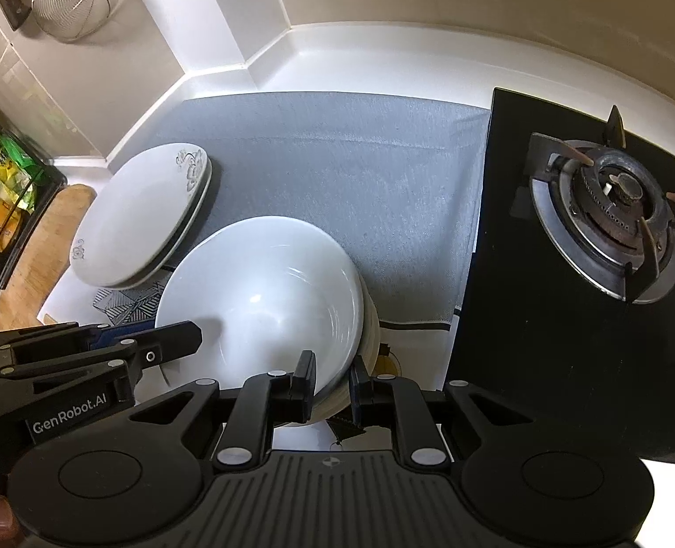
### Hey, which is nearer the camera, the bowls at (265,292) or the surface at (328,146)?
The bowls at (265,292)

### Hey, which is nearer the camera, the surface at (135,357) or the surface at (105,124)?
The surface at (135,357)

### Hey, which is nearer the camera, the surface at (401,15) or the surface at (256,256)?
The surface at (256,256)

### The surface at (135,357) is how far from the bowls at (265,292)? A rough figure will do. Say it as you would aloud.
Three inches

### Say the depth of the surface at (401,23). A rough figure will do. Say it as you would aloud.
Sixteen inches

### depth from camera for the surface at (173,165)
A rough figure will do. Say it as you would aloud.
Fifteen inches

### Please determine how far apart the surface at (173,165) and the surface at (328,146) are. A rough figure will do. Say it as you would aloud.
Eight inches

